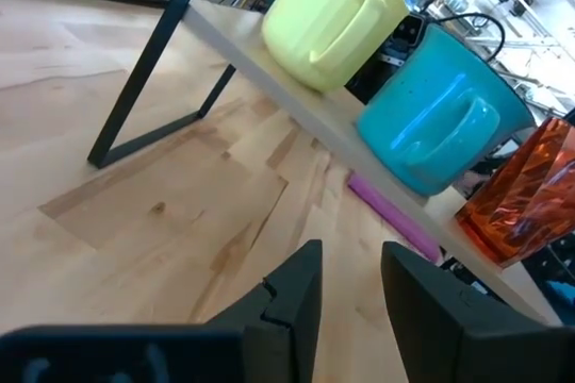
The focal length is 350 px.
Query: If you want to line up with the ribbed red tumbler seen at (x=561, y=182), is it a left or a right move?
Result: Should be right.
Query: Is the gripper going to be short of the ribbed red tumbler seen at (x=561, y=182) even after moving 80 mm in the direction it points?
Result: Yep
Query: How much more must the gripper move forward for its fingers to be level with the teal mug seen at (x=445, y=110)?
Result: I'd say 16.4 cm.
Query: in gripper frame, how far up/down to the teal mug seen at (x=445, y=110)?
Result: You'd move 2.7 cm up.
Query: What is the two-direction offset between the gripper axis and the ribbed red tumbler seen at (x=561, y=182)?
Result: Move 18.2 cm right and 2.9 cm down.
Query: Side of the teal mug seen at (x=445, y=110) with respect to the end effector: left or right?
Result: Right, I think.
